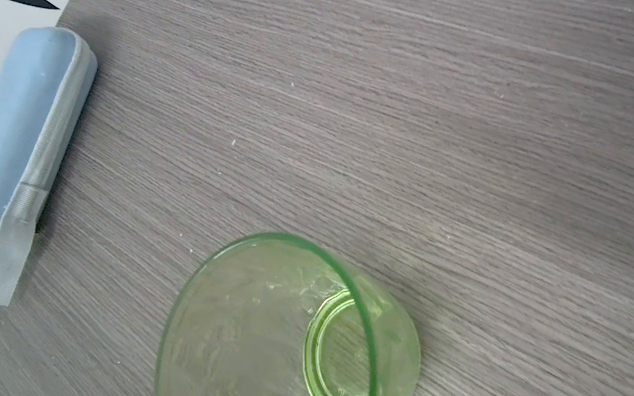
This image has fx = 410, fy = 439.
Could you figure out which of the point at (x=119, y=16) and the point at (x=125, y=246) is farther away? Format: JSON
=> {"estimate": "point at (x=119, y=16)"}
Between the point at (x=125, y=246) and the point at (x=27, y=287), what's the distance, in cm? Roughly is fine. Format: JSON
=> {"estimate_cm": 10}
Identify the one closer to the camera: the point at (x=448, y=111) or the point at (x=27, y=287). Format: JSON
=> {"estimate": "point at (x=448, y=111)"}
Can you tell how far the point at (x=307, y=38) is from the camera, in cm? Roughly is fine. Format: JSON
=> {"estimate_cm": 29}
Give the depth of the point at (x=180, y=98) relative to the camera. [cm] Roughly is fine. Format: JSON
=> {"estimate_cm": 33}
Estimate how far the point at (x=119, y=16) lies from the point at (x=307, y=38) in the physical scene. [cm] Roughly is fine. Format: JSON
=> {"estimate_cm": 20}
